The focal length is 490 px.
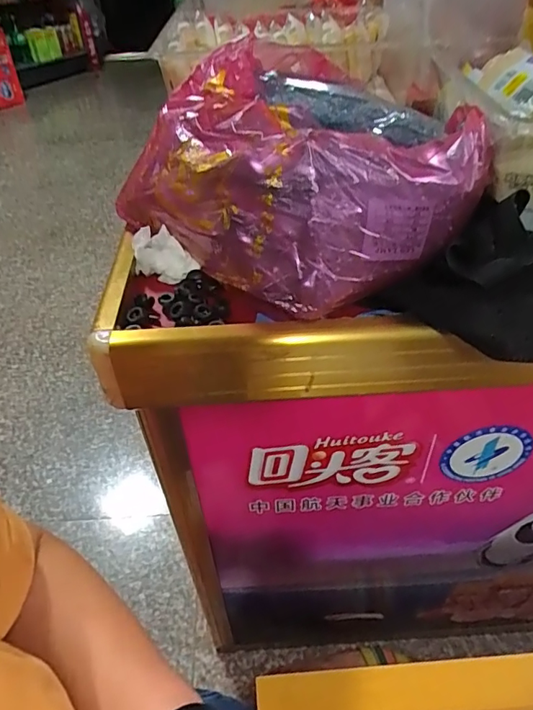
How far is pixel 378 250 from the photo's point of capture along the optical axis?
1.106 feet

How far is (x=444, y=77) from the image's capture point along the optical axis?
537mm

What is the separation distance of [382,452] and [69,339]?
1.066m

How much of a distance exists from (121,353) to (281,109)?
21.2 centimetres

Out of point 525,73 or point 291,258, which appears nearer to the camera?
point 291,258

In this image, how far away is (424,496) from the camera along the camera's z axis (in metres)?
0.514

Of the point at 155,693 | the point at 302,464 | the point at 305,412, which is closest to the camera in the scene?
the point at 155,693

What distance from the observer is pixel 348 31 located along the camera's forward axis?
0.646 metres

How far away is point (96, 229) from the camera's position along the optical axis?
5.535ft

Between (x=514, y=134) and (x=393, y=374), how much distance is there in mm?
183

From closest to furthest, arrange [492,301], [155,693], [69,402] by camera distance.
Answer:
[155,693]
[492,301]
[69,402]

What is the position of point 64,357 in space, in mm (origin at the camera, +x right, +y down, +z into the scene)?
(-519, 6, 1256)

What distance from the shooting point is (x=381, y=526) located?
1.810ft

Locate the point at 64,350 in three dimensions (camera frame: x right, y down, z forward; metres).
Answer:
(-0.531, -0.012, 1.284)

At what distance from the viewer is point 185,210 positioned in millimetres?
377

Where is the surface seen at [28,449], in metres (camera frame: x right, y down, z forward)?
(-0.519, 0.207, 1.066)

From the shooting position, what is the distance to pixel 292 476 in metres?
0.481

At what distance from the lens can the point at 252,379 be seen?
36.2cm

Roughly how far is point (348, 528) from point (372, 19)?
2.136ft

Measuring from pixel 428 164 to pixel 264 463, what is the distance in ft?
0.951

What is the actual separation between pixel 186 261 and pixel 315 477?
0.241 meters

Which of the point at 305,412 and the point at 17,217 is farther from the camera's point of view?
the point at 17,217

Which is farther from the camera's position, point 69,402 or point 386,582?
point 69,402
